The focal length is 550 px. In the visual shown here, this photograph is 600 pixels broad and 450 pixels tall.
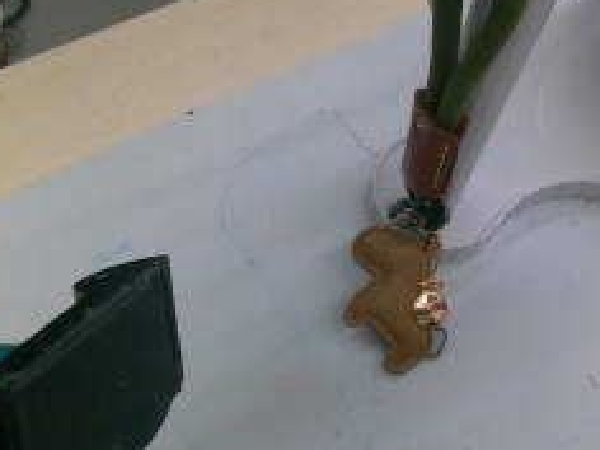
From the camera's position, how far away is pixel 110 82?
0.296 m

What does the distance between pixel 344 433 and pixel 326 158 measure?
4.63 inches

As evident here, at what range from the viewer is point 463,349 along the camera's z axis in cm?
21.2

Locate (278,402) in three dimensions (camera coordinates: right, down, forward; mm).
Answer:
(-8, 67, 208)

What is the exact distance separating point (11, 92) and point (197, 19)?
9.9cm

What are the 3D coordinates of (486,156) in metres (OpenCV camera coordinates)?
(0.081, -0.030, 0.232)

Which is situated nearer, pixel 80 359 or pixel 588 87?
pixel 80 359

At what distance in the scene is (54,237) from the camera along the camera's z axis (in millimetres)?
242

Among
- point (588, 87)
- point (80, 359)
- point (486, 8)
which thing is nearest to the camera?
point (80, 359)

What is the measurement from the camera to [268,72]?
29.5 cm

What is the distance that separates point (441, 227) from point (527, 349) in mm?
62

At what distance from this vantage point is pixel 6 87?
0.298 meters

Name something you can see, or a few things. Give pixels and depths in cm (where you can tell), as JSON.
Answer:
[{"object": "brown charm", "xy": [400, 293], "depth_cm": 20.7}, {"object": "green cord", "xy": [494, 41]}]

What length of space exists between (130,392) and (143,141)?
0.194 meters

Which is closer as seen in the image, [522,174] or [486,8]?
[486,8]

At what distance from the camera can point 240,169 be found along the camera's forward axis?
0.250 metres

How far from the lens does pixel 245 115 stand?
26.1 centimetres

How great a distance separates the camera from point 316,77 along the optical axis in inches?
10.58
